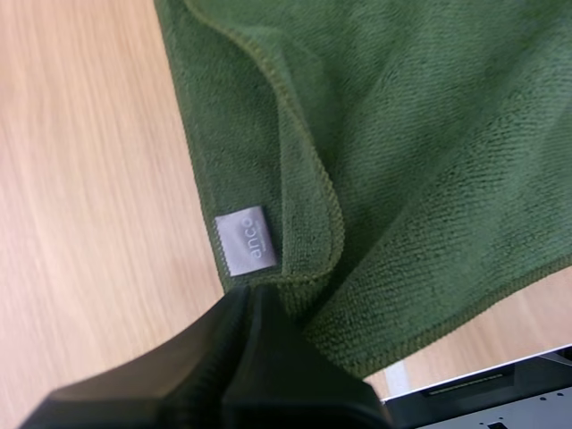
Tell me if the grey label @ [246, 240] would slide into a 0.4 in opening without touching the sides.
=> no
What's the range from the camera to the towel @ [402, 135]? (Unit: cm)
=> 19.1
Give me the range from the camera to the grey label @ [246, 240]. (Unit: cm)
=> 18.0
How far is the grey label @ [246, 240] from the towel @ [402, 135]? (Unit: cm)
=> 10.2
